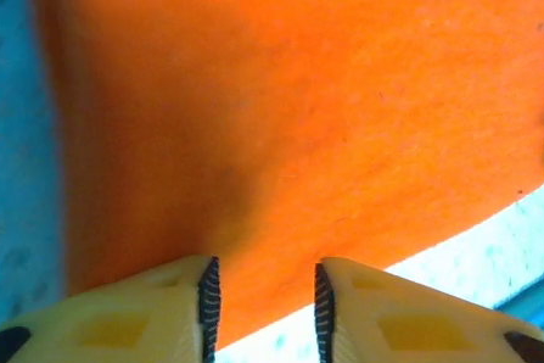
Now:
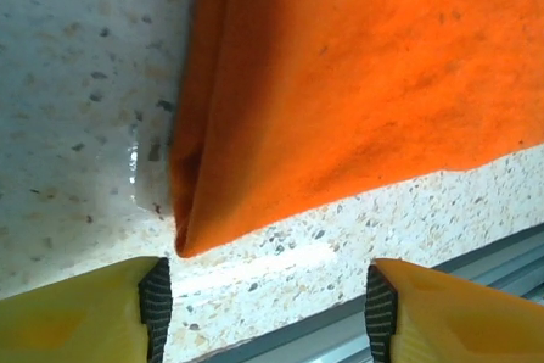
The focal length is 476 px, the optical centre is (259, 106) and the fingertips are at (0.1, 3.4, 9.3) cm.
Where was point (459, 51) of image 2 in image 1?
[414, 124]
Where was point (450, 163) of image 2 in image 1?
[432, 241]
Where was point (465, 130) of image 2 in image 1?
[443, 201]
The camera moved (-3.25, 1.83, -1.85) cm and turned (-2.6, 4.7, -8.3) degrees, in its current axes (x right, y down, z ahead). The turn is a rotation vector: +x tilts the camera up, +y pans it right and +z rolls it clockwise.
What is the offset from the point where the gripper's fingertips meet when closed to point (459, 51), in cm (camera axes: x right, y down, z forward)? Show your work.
Same point in image 1: (414, 124)
Lens distortion: small
Without the rotation = (414, 124) rotated by (2.6, -4.7, 8.3) degrees = (369, 121)
Shift in x = 369 - 459 = -90 px
Pixels from centre = 369 - 259 = 110 px
Depth = (focal length * move right - pixels from centre * move ahead) / shift = (476 * (-3.25) - 110 * (-1.85)) / (-90) = (-1547 - (-203.5)) / (-90) = -1343.5 / (-90) = 14.9 cm
Right of the camera = (x - centre x) * depth / focal length = (459 - 259) * 14.9 / 476 = 6.3 cm
Down from the camera = (y - centre y) * depth / focal length = (51 - 106) * 14.9 / 476 = -1.7 cm
Offset = (right, down, depth) - fingertips = (6.3, -1.7, 14.9) - (0.1, 3.4, 9.3) = (6.2, -5.1, 5.6) cm
Between the fingers? no
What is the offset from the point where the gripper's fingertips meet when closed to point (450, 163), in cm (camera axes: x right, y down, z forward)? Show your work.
Same point in image 1: (432, 241)
Lens distortion: small
Without the rotation = (432, 241) rotated by (2.6, -4.7, 8.3) degrees = (368, 235)
Shift in x = 368 - 450 = -82 px
Pixels from centre = 368 - 259 = 109 px
Depth = (focal length * move right - pixels from centre * move ahead) / shift = (476 * (-3.25) - 109 * (-1.85)) / (-82) = (-1547 - (-201.65)) / (-82) = -1345.35 / (-82) = 16.4 cm
Right of the camera = (x - centre x) * depth / focal length = (450 - 259) * 16.4 / 476 = 6.6 cm
Down from the camera = (y - centre y) * depth / focal length = (163 - 106) * 16.4 / 476 = 2.0 cm
Offset = (right, down, depth) - fingertips = (6.6, 2.0, 16.4) - (0.1, 3.4, 9.3) = (6.5, -1.4, 7.1) cm
Between the fingers? no
